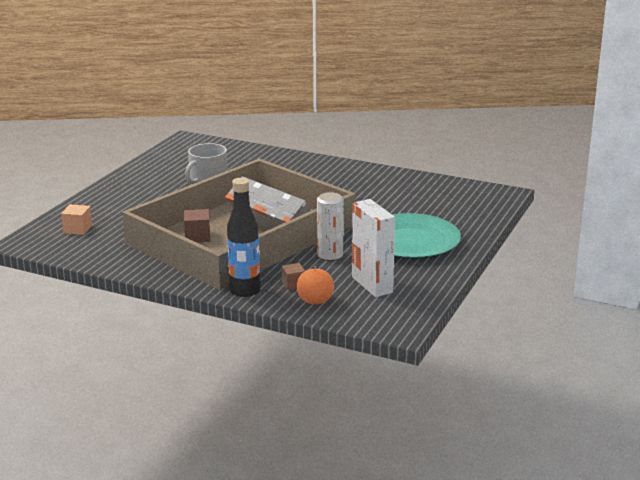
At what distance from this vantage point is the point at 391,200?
2498 millimetres

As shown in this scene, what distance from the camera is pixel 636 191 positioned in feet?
10.116

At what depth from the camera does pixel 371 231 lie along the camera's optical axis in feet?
6.719

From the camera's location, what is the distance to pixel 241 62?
15.393 feet

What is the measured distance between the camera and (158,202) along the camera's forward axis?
232.8cm

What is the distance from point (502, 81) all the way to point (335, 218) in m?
2.810

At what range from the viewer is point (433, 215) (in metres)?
2.423

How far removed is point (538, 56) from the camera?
476.2 centimetres

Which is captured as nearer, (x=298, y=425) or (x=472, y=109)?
(x=298, y=425)

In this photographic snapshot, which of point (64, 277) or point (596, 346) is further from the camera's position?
point (596, 346)

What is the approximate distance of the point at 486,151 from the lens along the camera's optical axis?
438.3cm

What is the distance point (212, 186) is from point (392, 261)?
54.7 cm

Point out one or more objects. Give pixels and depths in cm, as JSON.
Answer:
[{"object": "box", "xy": [373, 247], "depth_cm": 205.5}, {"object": "block", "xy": [291, 275], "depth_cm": 210.7}]

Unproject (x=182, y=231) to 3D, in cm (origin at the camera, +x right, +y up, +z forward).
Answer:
(-29.8, 1.8, 235.2)

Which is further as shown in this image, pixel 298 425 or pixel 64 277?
pixel 298 425

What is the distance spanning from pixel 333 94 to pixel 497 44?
746 mm

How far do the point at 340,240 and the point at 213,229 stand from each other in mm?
310

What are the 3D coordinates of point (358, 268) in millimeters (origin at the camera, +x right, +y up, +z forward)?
(76, -56, 2131)
